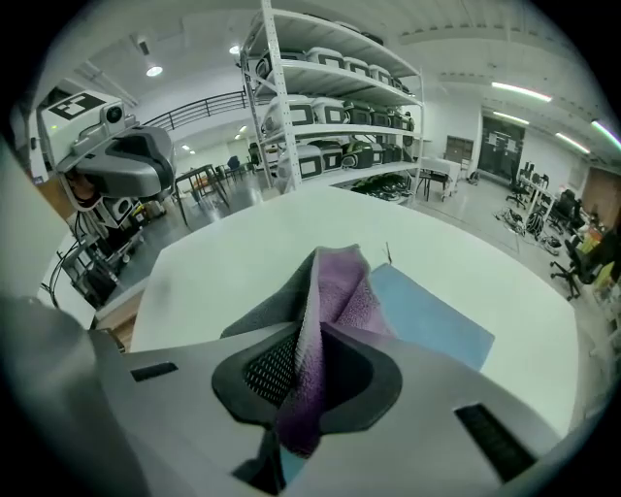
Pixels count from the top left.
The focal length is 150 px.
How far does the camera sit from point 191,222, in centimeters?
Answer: 198.1 cm.
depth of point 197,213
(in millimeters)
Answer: 2330 mm.
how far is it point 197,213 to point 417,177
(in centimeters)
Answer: 382.1 cm.
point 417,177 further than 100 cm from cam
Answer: Yep.
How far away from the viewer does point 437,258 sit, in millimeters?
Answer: 173 mm.
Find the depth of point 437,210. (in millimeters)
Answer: 1845 mm.
